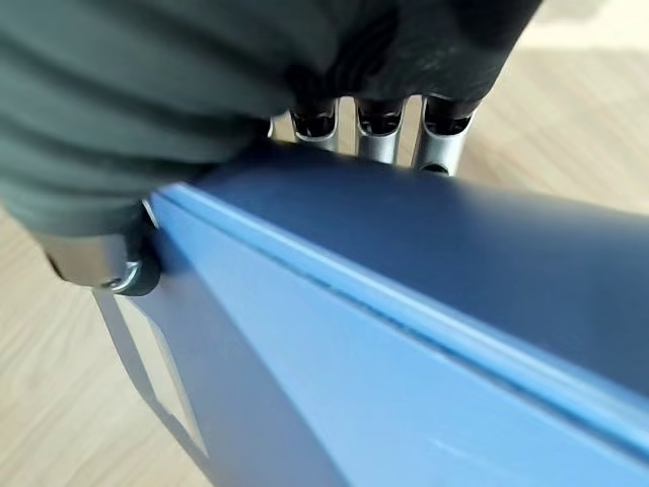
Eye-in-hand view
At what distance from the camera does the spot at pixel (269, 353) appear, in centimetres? Roughly 7.8 centimetres from the viewpoint.
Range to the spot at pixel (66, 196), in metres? Somewhere near 0.068 metres.
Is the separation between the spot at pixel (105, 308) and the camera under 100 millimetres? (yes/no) no
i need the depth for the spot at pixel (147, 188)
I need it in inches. Around 2.9 inches.
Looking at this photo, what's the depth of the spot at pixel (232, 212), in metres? It's roughly 0.066 metres from the lens.
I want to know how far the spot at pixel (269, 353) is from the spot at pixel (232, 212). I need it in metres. It comes to 0.036 metres.
